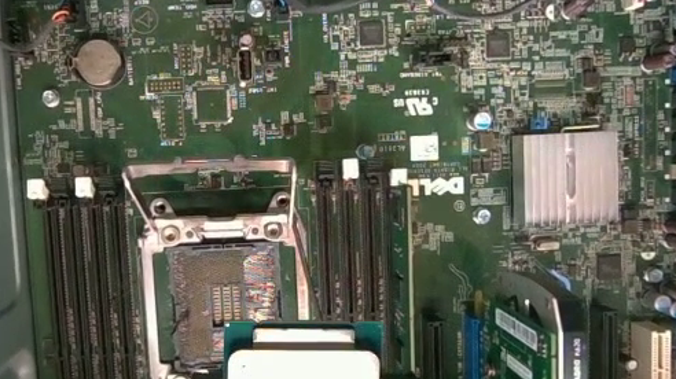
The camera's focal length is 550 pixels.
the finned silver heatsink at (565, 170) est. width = 4.7 centimeters
